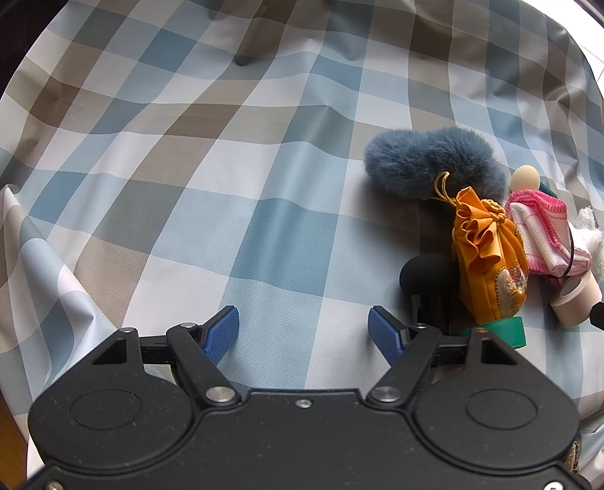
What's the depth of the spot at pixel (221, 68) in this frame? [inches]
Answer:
It's 12.6in away.
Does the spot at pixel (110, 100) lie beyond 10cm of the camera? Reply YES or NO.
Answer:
YES
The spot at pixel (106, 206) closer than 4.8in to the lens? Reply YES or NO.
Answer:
NO
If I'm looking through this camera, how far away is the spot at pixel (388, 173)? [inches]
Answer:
The depth is 6.7in.
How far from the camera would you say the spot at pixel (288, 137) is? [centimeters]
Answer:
Approximately 23.8cm.
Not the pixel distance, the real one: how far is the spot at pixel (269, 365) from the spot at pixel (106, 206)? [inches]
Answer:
About 7.3in.
